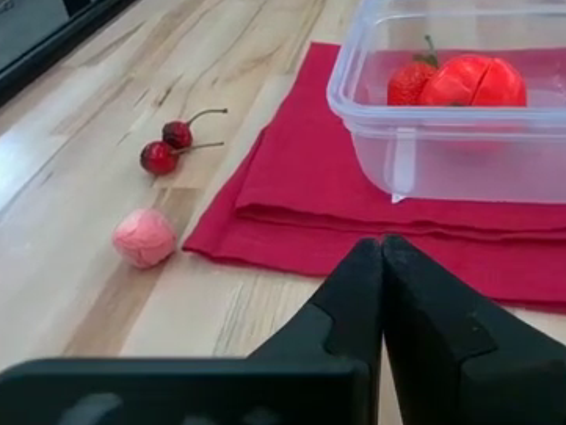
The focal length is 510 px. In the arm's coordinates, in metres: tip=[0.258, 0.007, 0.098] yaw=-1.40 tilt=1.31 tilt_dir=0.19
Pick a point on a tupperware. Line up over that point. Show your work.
Tupperware: at (560, 151)
Where the gripper would land: below the image
Offset right in the image ~ 0.099 m
Offset up in the image ~ 0.131 m
Image right, in the arm's axes = (cos(yaw), sin(yaw)) = (cos(-1.40), sin(-1.40)) = (0.170, -0.985)
Image up, in the arm's axes = (-sin(yaw), cos(yaw)) = (0.985, 0.170)
Move = offset right * image right + offset up * image up = 0.099 * (0.170, -0.985) + 0.131 * (0.985, 0.170) = (0.146, -0.075) m
New position = tip + move = (0.258, 0.007) + (0.146, -0.075) = (0.404, -0.068) m
Length of the move = sqrt(0.146**2 + (-0.075)**2) = 0.164 m
Lined up before moving (within 0.02 m)? 0.164 >= 0.02, so no
